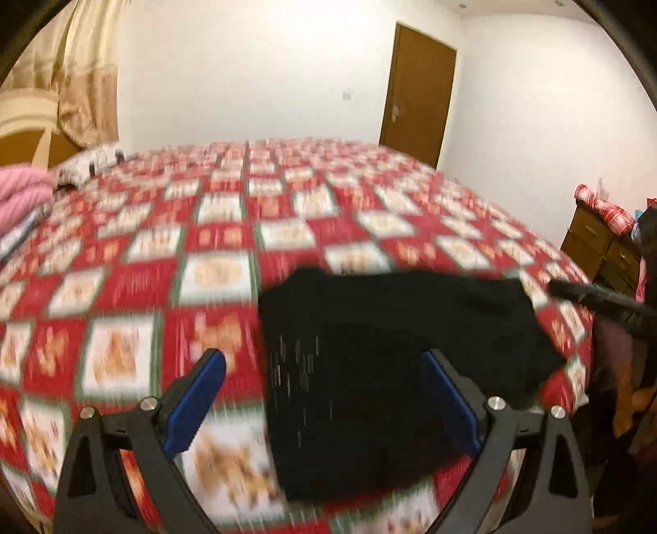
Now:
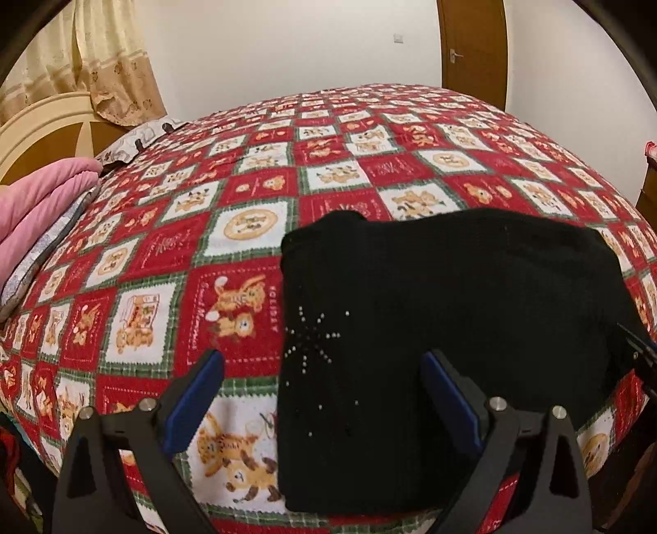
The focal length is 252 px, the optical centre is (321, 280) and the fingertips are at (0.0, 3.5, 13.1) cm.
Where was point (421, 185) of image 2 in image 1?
[359, 246]
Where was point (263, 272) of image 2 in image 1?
[237, 315]
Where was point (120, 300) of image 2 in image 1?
[93, 330]
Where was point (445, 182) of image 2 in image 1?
[379, 244]
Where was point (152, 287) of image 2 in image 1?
[128, 321]
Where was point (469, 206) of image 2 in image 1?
[399, 265]
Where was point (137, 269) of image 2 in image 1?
[109, 303]
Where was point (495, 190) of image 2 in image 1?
[421, 250]
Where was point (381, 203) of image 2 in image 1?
[327, 261]
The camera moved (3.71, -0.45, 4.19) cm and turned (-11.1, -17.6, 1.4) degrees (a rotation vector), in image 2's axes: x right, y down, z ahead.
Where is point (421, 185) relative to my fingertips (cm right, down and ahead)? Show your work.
Match in image 1: (359, 246)
Lens distortion: too large to triangulate
Depth by eye: about 25.3 cm
Right of the camera: about 11.3 cm
Down from the camera: about -10.6 cm
Offset = (right, down, depth) - fingertips = (11.3, -10.6, 25.3) - (0.0, 3.5, 13.1) = (11.3, -14.1, 12.2) cm
Would closing now pinch that exact spot? no
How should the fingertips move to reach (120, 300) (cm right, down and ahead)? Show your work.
Match in image 1: (93, 330)
Lens distortion: too large to triangulate
Depth by eye: about 18.6 cm
Right of the camera: about -19.4 cm
Down from the camera: about 1.9 cm
Offset = (right, down, depth) - fingertips = (-19.4, 1.9, 18.6) - (0.0, 3.5, 13.1) = (-19.4, -1.6, 5.5) cm
Would closing now pinch that exact spot? no
